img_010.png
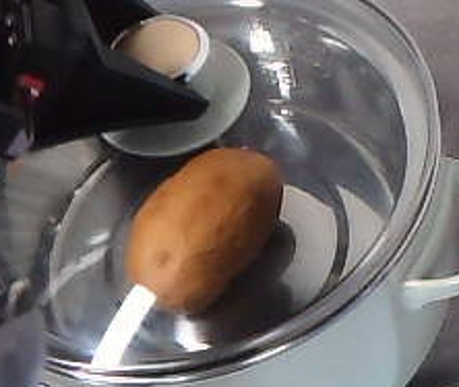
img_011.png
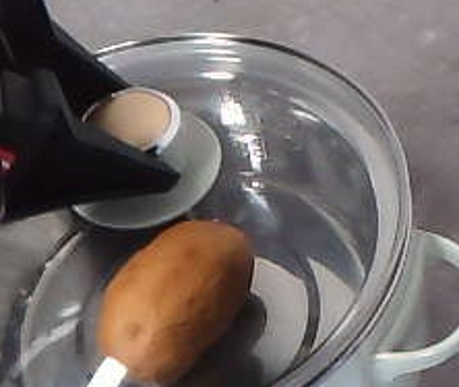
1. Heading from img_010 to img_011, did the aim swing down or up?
up
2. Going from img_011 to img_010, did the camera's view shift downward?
yes
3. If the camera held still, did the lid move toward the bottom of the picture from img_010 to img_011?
yes
